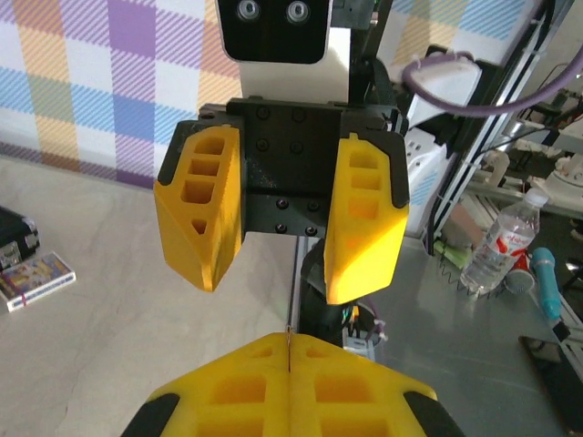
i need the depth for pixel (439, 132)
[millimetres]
about 468 mm

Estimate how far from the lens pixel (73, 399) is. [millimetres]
about 404 mm

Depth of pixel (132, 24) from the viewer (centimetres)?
about 65.6 cm

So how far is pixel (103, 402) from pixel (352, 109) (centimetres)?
about 43.3 cm

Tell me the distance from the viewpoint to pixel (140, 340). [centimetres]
about 48.0 cm

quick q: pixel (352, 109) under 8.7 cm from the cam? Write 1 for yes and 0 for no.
0

